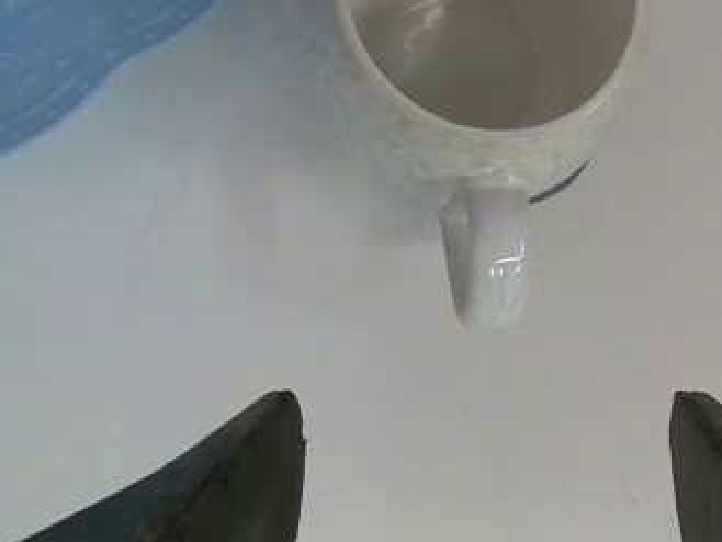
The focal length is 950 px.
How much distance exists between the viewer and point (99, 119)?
31.6 cm

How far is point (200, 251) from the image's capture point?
315 millimetres

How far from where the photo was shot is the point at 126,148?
31.6 centimetres

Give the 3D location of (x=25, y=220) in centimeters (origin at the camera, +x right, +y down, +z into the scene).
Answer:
(-10.4, -1.6, 31.5)

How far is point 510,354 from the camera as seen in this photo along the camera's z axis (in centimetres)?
31.5

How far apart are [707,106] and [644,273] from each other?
63 millimetres

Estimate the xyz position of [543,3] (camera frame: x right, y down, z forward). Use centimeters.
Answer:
(5.7, -8.3, 28.9)

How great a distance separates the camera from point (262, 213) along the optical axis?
316mm

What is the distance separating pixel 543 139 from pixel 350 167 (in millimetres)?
100

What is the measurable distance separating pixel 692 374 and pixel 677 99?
0.096 metres

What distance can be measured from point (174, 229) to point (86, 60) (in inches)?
2.25

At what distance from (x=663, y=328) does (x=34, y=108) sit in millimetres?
213

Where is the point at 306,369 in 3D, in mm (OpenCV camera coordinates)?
(-17, 33, 314)

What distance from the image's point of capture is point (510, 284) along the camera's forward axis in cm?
23.8

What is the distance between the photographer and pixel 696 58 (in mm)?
320

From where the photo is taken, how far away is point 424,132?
0.230 metres

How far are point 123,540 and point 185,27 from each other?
232mm

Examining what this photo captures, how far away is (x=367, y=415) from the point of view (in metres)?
0.313
